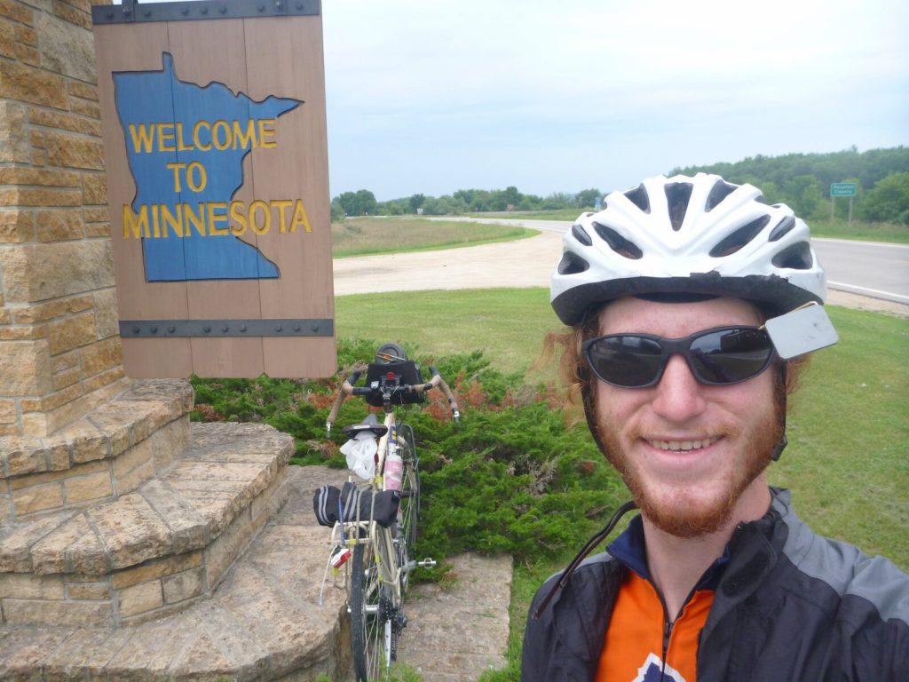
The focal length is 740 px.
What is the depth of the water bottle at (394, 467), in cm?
346.3
